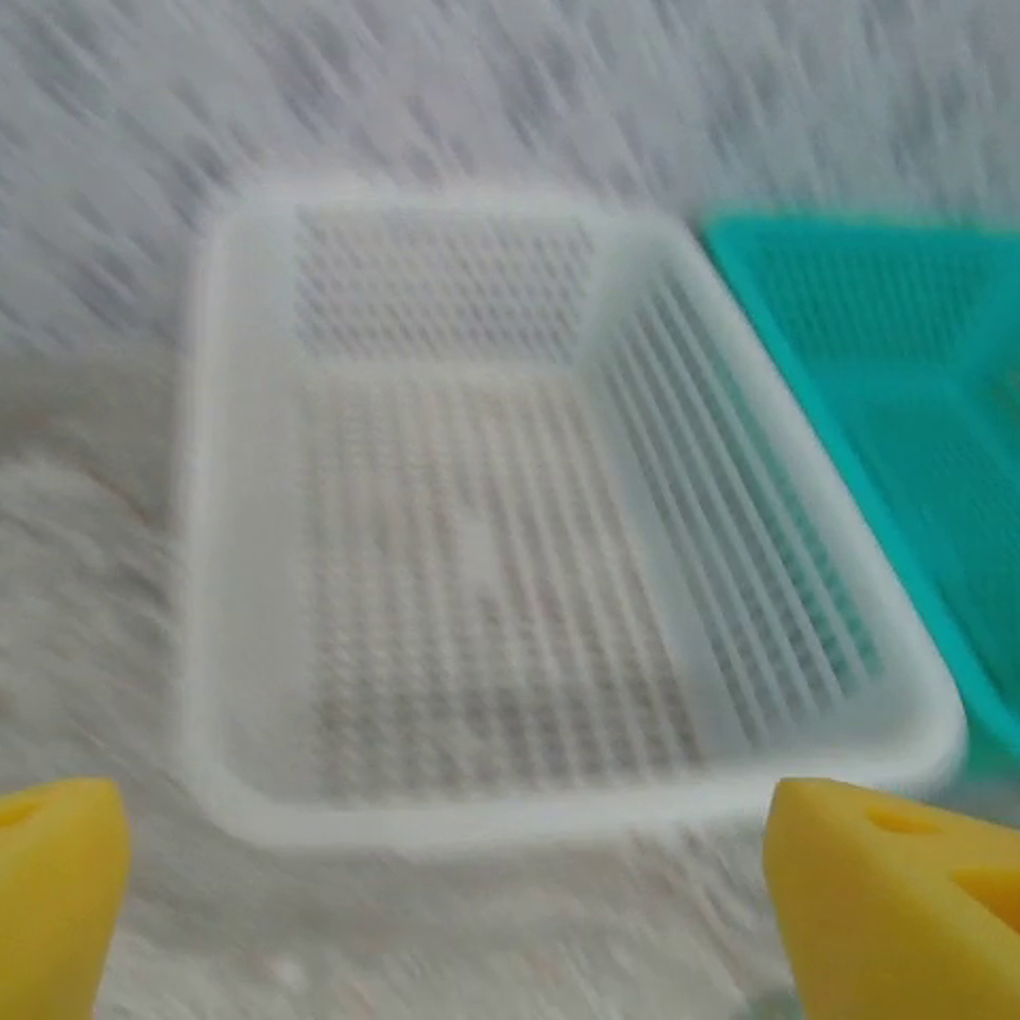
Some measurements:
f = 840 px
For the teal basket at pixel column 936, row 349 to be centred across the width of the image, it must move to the left.
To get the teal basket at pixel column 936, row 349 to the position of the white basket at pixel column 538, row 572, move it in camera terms 11.4 in left, 5.6 in down and 5.6 in back.
